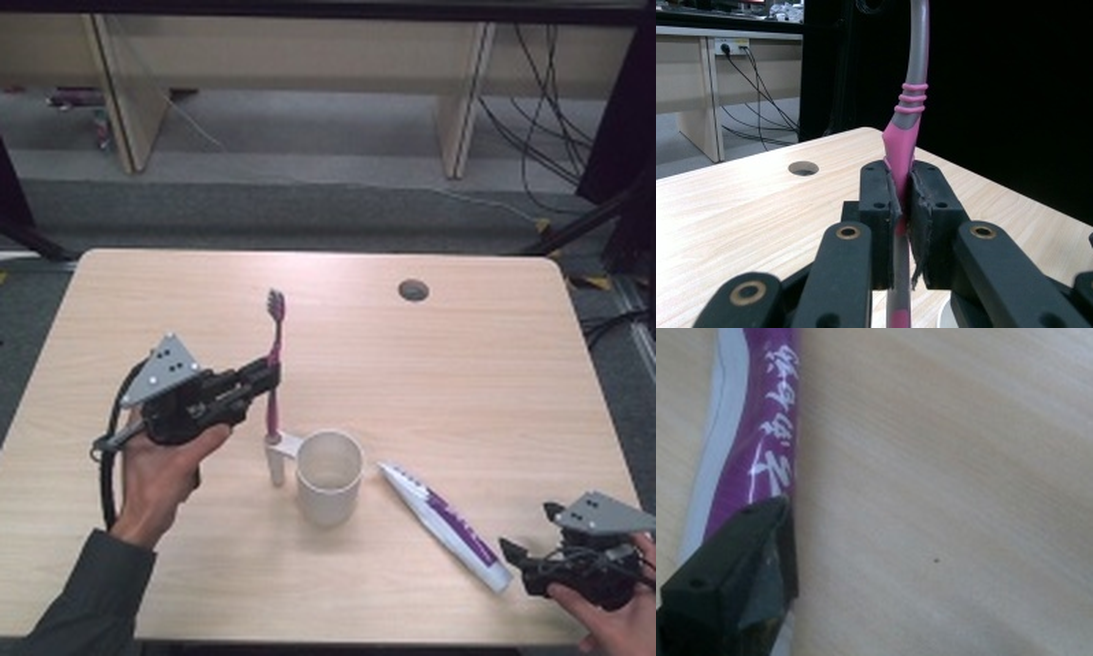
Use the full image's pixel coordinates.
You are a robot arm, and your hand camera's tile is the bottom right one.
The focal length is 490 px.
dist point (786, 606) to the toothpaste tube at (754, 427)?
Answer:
6.2 centimeters.
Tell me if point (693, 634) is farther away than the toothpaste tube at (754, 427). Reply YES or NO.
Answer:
NO.
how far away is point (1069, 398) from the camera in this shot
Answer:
17.8 centimeters.
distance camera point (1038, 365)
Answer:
18.7 centimeters.
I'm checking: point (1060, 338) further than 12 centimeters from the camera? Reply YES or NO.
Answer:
YES.
